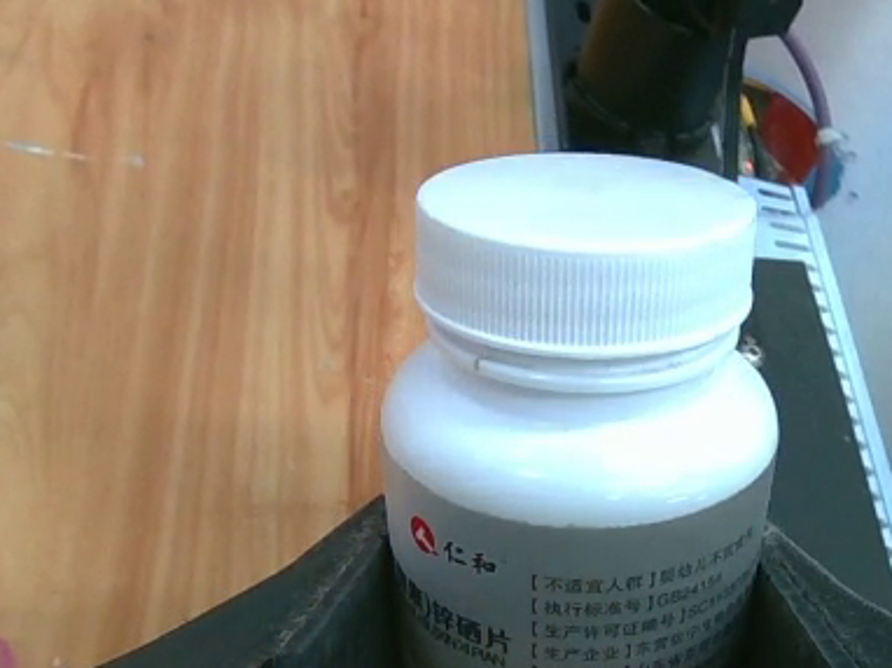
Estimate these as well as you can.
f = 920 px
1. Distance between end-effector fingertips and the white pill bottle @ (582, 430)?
Roughly 2 in.
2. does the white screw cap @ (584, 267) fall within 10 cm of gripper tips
Yes.
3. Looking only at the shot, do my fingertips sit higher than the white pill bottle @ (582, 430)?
No.
